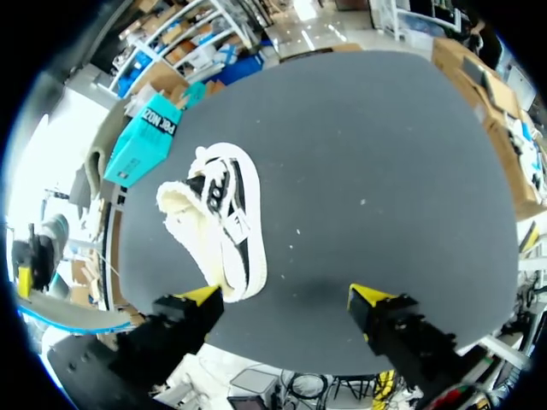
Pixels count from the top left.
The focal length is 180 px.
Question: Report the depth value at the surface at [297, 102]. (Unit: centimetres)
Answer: 30.4 cm

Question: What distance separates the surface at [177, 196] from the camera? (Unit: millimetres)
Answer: 193 mm

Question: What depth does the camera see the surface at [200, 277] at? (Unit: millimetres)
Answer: 292 mm

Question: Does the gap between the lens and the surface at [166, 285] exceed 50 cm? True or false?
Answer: false

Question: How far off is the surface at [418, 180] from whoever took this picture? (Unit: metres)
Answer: 0.197 m

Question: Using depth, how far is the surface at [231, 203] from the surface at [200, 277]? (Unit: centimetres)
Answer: 16.5 cm

